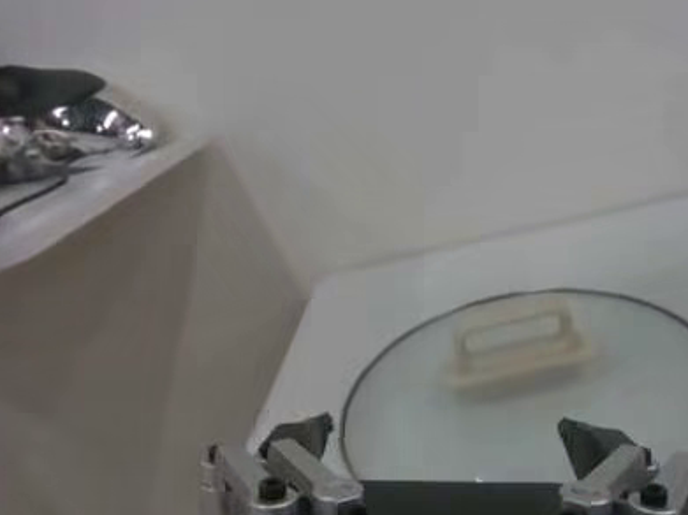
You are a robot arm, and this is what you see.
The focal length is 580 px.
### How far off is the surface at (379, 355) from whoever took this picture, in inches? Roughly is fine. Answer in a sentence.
From the lens, the surface at (379, 355) is about 21 inches away.

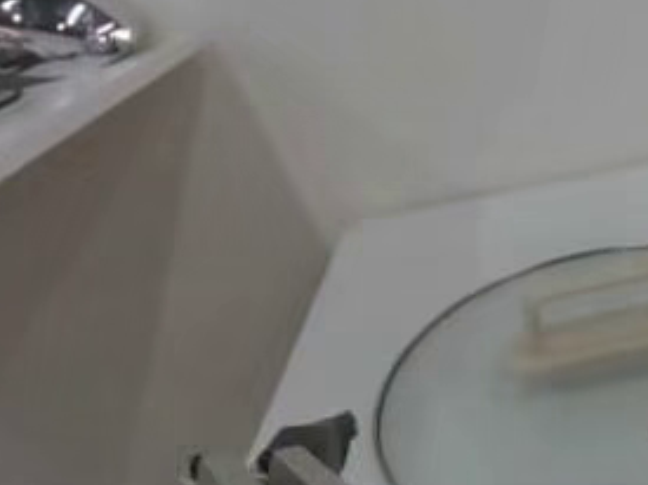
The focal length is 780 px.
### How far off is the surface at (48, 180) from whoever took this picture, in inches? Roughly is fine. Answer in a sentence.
From the lens, the surface at (48, 180) is about 33 inches away.

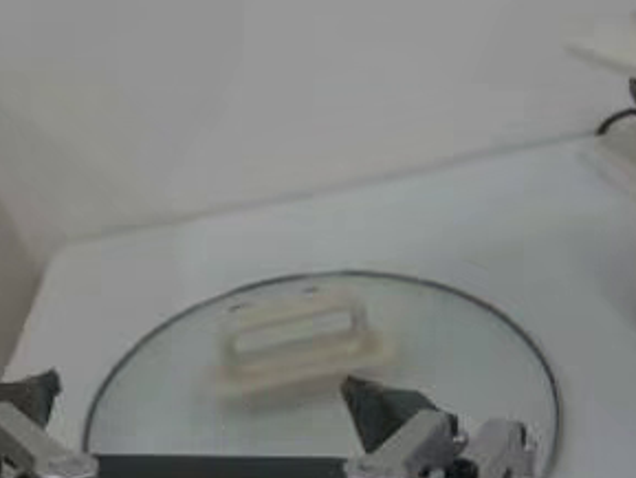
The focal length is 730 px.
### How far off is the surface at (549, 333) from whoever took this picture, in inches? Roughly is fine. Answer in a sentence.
From the lens, the surface at (549, 333) is about 19 inches away.

